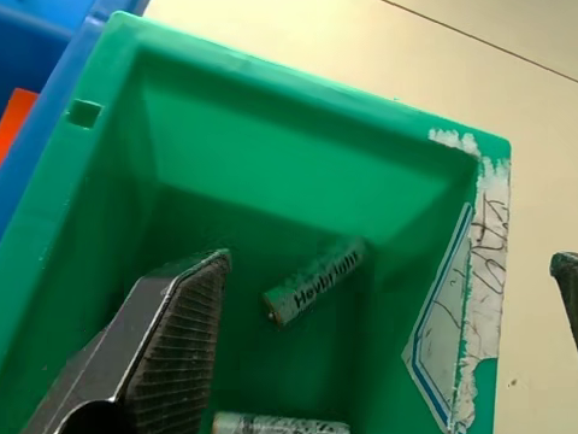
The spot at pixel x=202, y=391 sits 0.08 metres from the camera.
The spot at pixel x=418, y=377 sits 0.13 metres from the camera.
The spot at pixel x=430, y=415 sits 0.12 metres from the camera.
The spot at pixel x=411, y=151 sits 0.14 metres from the camera.
